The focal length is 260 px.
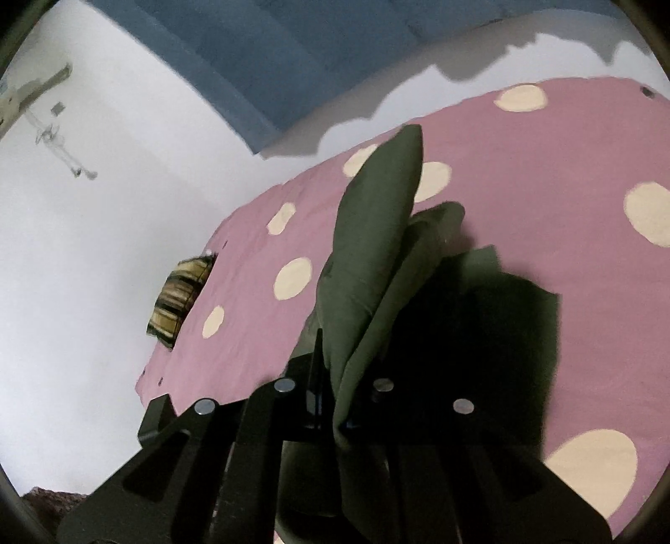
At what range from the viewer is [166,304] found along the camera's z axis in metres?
0.810

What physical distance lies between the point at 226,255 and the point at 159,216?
64.9 centimetres

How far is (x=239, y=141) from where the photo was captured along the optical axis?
0.912m

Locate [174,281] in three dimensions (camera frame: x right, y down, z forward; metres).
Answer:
(-0.627, 0.045, 0.864)

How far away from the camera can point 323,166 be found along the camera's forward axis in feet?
2.121

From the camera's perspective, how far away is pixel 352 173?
20.66 inches

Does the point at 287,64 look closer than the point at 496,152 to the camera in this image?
No

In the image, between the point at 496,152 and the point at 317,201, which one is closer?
the point at 496,152

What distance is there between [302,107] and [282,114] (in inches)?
2.71

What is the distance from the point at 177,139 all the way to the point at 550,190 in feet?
4.413

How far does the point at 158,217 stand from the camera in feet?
3.549

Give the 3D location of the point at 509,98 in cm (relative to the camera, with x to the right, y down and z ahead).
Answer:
(30.0, -29.8, 30.0)

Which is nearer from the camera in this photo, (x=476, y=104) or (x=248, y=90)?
(x=476, y=104)

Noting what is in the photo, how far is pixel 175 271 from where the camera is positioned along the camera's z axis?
93.0cm

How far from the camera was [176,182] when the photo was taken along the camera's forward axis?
1.160 metres

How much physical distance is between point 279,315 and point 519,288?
35.4cm

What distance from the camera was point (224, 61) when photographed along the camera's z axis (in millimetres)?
514

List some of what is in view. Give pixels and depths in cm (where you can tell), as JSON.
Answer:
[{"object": "striped cushion", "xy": [180, 301], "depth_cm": 81.2}, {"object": "green garment", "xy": [372, 234]}]
